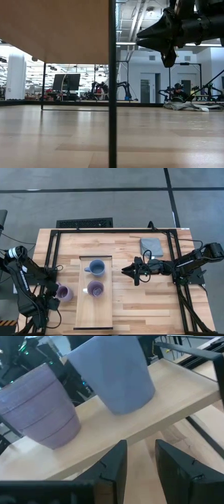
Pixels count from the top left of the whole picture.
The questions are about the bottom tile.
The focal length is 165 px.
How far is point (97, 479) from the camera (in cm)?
5.9
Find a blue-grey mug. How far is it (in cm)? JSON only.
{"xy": [114, 370], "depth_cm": 18.5}
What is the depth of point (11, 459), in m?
0.30
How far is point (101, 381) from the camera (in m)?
0.19
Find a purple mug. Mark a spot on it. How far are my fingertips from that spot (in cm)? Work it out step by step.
Where the fingertips would meet: pixel (140, 445), depth ≈ 10.9 cm
Purple mug: pixel (39, 406), depth ≈ 20.1 cm
Ahead = object depth - fingertip depth = 20.1 - 10.9 = 9.2 cm
Right of the fingertips ≈ -11.6 cm
Down from the fingertips ≈ -3.2 cm
Distance = √(ahead² + right² + down²) = √(9.2² + (-11.6)² + (-3.2)²) = 15.1 cm
